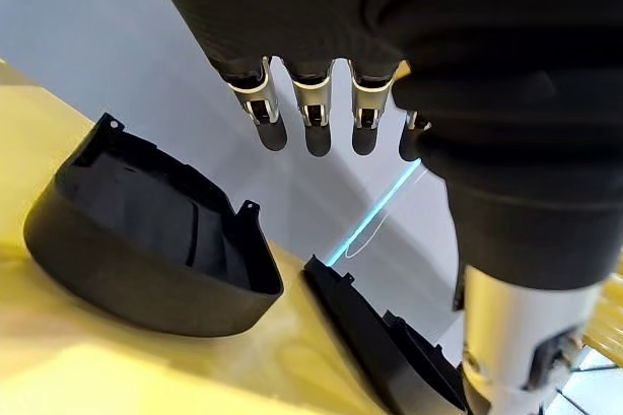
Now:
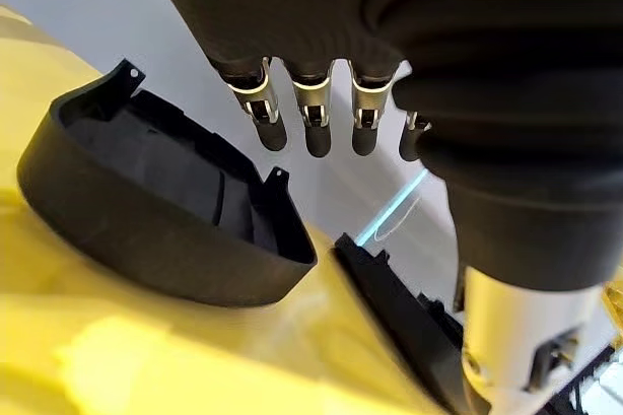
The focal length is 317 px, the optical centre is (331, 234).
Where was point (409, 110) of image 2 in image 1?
on the gripper
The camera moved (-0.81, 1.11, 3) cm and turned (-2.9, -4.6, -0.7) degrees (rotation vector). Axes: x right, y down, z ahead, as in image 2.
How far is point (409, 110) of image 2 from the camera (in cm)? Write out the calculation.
Same point in image 1: it moves with the camera, so can't triangulate
Estimated depth ≈ 6.5 cm
